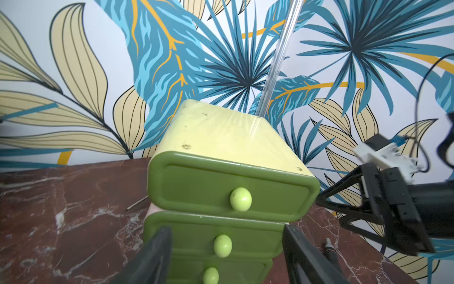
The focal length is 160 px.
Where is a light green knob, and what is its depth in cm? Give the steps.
Position in the image: (222, 246)
Endpoints: (213, 246), (232, 246)
Size in pixels = 232 - 213 = 19 px
Actual size ≈ 2.3 cm
Distance from the camera = focal length · actual size / size in pixels = 160 · 2.3 / 19 = 19.4 cm
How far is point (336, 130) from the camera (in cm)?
54.5
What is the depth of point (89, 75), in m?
0.362
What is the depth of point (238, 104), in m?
0.685
